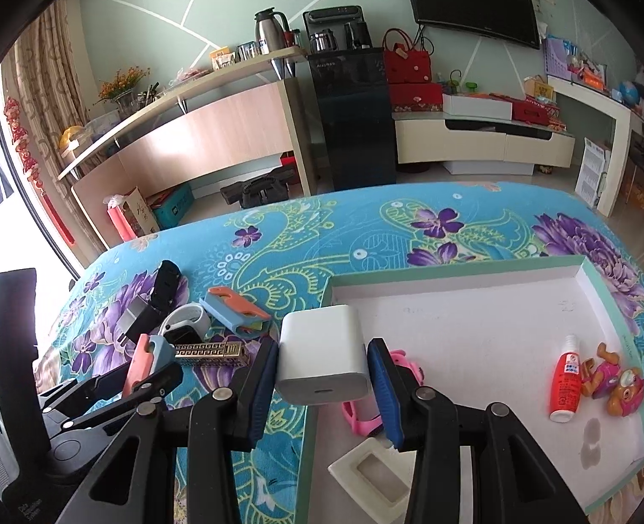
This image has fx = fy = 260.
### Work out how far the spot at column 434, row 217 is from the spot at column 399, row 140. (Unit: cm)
100.6

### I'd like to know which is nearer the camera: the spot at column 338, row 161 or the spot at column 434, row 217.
spot at column 434, row 217

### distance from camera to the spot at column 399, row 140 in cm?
111.9

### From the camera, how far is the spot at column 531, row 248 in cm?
23.2

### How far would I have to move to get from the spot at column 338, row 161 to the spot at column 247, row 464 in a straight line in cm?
122.5

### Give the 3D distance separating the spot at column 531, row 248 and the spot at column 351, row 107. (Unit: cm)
102.3

